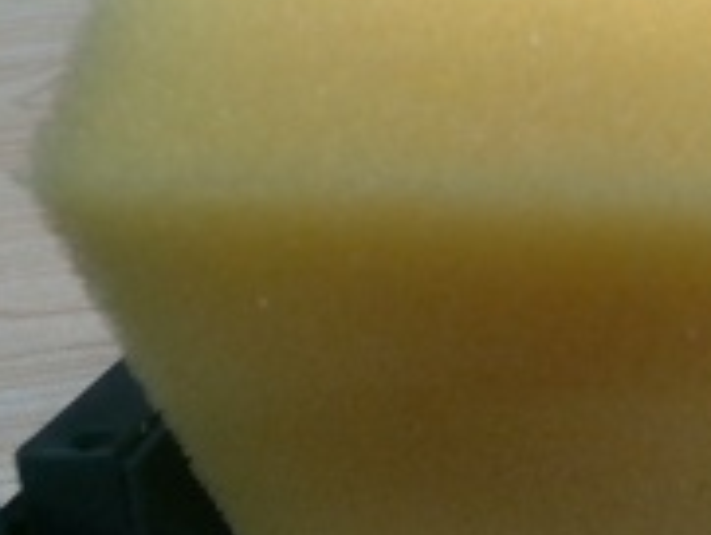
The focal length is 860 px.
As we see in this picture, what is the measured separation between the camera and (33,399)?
6.38 inches

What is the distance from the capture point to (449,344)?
46 millimetres

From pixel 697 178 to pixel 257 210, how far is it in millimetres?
20

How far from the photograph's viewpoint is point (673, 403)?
4.1 cm

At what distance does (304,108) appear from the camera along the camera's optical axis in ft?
0.137

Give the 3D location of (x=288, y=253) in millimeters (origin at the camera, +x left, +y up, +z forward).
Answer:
(3, 1, 41)

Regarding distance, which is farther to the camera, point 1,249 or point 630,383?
point 1,249

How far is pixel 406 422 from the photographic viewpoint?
0.045 meters

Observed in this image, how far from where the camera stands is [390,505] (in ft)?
0.172

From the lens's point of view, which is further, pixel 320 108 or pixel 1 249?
pixel 1 249

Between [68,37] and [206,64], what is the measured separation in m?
0.198

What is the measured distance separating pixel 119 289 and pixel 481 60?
0.058ft

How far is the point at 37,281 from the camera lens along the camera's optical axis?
7.01 inches

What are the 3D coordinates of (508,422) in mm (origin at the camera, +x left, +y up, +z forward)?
(-8, -8, 44)

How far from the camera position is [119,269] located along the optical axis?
0.039 meters

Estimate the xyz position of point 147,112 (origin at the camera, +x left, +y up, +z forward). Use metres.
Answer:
(0.009, 0.007, 0.042)

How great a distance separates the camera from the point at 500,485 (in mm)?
50

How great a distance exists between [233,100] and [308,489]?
2.3 centimetres
